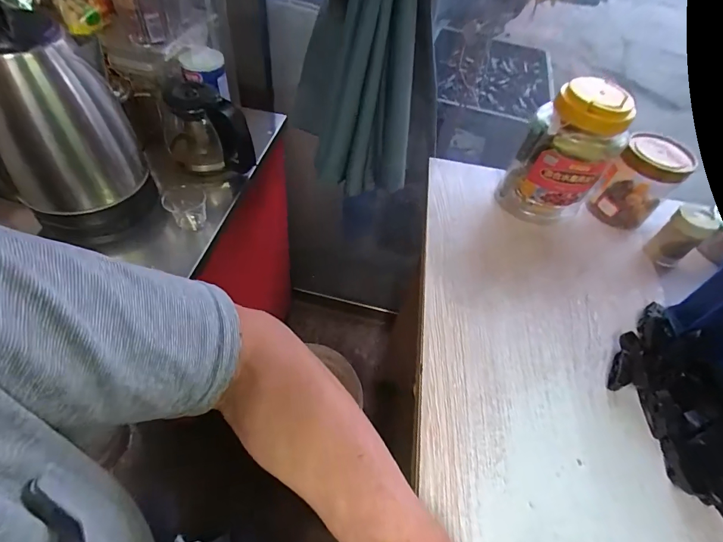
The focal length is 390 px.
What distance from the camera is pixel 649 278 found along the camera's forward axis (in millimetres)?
509

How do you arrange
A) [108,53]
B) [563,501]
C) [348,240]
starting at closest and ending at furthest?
1. [563,501]
2. [108,53]
3. [348,240]

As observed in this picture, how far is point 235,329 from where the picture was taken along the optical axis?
0.277 m

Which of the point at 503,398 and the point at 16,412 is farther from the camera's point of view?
the point at 503,398

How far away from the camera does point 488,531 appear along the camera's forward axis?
0.306 metres

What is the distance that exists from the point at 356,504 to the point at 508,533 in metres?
0.138

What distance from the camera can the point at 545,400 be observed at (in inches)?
15.10

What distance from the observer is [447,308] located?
1.438 ft

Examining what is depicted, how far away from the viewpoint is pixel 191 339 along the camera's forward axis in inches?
9.91

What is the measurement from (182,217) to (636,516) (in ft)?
1.921

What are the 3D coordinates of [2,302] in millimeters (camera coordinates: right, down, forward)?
(-160, 14, 173)

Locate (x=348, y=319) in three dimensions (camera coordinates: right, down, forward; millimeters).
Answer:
(-44, 161, 1285)

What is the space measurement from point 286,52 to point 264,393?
107.4 cm

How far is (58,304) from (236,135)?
1.433 feet

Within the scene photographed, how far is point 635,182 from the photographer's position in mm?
577

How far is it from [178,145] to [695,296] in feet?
2.355

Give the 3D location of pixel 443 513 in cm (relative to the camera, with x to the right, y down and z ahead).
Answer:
(6.6, 19.5, 31.2)

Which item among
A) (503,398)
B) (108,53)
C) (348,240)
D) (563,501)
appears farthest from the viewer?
(348,240)

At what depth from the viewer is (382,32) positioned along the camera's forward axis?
567 millimetres

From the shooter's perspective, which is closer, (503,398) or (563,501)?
(563,501)

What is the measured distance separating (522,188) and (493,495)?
37.9 cm

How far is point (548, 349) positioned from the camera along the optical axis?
0.420 meters

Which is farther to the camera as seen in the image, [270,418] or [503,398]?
[503,398]
